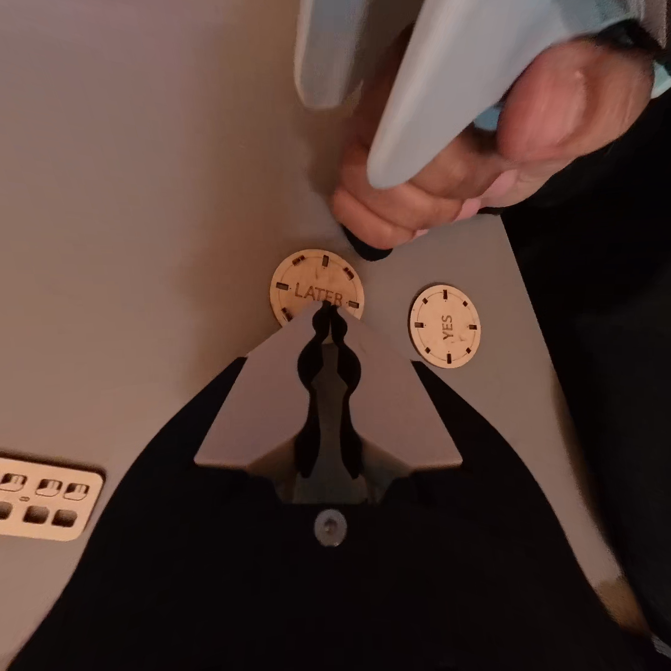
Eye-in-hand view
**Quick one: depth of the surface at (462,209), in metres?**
0.107

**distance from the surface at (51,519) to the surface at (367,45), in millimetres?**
185

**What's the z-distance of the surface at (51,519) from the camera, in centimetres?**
10.8

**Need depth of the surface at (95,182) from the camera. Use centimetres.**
12.8

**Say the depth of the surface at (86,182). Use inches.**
5.0

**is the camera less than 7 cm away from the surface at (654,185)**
no

